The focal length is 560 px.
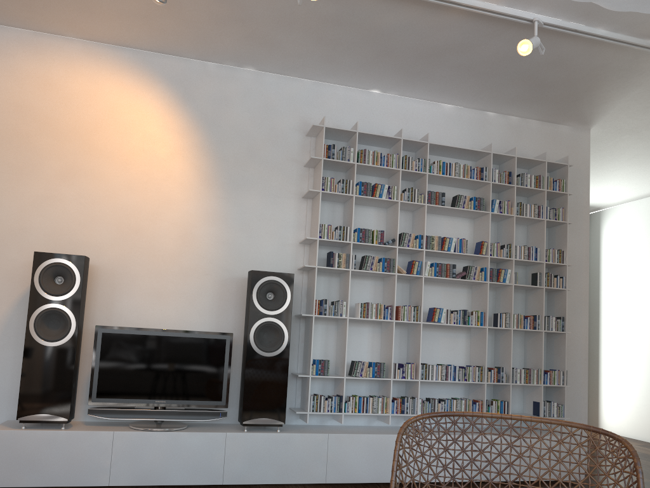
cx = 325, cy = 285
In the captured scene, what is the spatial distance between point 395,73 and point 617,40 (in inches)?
54.2

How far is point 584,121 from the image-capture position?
4533mm

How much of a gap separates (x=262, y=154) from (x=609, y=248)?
5.00 metres

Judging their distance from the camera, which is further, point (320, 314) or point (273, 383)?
point (320, 314)

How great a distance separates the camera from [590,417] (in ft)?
23.1

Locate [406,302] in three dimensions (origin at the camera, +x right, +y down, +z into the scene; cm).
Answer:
(60, 12, 415)

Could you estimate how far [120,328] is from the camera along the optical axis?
343 centimetres

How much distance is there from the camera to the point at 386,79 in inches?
158

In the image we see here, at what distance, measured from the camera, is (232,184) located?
3.88 meters

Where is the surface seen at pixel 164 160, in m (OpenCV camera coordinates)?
(-1.08, -0.84, 3.77)

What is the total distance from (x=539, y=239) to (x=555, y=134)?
0.98m

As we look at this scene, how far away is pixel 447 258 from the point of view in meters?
4.26

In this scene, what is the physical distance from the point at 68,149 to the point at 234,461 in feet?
7.36

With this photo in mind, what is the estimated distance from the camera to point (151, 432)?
3.28 meters

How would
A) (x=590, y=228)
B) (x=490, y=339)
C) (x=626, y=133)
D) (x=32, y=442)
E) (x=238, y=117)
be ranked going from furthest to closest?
(x=590, y=228)
(x=626, y=133)
(x=490, y=339)
(x=238, y=117)
(x=32, y=442)

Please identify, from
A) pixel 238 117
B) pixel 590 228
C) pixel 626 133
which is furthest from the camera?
pixel 590 228

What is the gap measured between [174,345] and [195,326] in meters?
0.26

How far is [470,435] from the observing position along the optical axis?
150 inches

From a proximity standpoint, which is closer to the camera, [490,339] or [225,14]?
[225,14]

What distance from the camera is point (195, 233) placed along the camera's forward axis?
3.78 m

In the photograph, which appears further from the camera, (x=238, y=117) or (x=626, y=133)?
(x=626, y=133)

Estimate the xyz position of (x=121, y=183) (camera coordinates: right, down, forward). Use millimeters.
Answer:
(-1336, -671, 3685)

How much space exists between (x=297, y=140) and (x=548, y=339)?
8.11 feet
